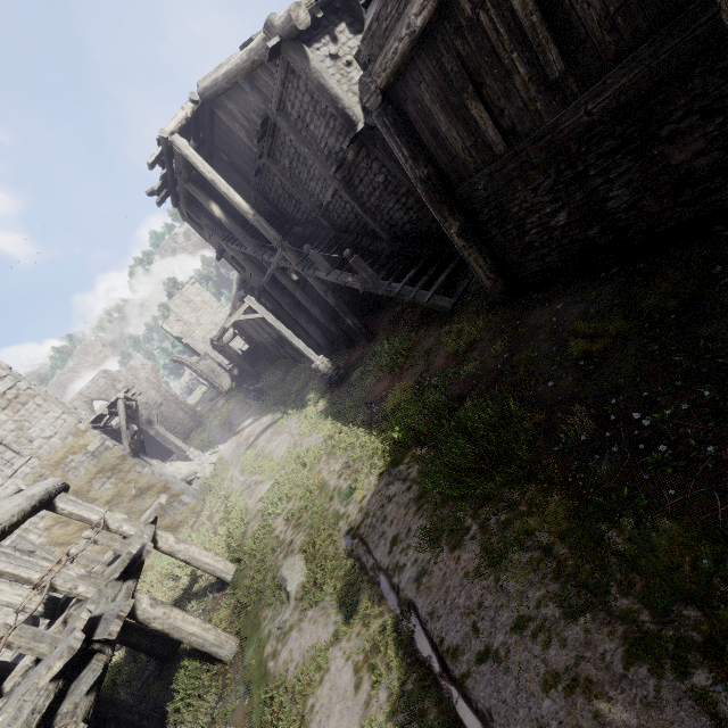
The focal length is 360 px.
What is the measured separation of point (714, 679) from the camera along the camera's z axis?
218 cm

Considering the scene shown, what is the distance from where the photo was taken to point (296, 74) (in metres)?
10.2

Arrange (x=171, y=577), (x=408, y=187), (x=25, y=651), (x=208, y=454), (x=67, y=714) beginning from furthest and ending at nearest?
(x=208, y=454) → (x=171, y=577) → (x=408, y=187) → (x=25, y=651) → (x=67, y=714)

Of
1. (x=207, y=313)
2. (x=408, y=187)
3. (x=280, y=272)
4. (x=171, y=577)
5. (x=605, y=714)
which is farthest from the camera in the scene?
(x=207, y=313)

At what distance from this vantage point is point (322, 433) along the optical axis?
37.7 ft

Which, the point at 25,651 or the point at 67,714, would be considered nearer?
the point at 67,714

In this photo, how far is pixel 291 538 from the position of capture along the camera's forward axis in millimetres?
8070

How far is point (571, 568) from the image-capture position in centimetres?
324

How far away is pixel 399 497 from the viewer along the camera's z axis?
6.02 metres

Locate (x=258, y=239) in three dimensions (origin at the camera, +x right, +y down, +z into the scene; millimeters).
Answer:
(-5302, -6277, 18344)

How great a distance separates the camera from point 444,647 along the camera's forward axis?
3.68 meters

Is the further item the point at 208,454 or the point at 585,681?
the point at 208,454

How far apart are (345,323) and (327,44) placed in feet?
42.8

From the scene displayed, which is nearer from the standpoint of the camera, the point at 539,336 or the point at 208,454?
the point at 539,336

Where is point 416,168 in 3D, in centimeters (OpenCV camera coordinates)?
(100, -370, 690)

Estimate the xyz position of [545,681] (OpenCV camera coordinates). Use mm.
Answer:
(1412, 2474, 2832)

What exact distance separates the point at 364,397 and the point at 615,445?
306 inches

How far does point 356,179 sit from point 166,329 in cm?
3941

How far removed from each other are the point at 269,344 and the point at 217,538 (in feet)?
56.9

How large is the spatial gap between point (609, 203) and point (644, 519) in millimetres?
4501

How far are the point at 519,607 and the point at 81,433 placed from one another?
1901 centimetres

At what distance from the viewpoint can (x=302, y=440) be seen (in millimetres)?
12484

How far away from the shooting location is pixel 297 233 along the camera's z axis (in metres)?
16.8
